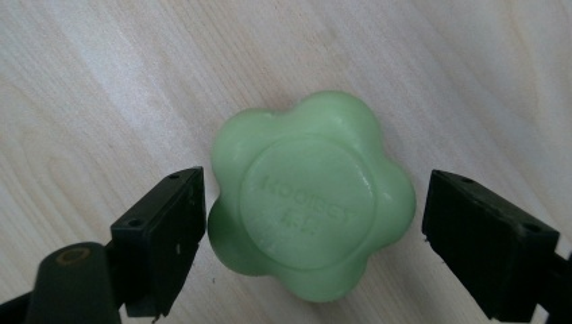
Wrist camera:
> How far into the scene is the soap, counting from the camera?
~8.1 centimetres
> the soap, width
~5.7 centimetres
